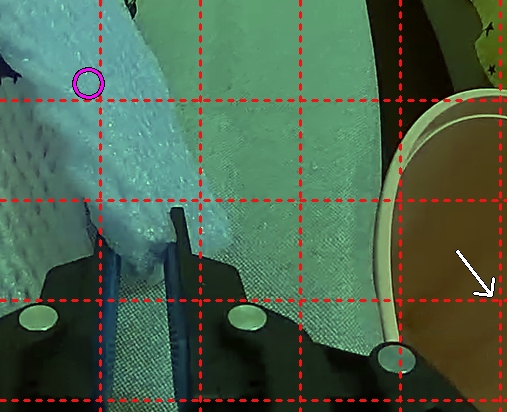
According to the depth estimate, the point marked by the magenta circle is 0.118 meters from the camera.
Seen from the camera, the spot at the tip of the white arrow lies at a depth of 0.380 meters.
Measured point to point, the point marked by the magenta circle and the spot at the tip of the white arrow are 0.380 meters apart.
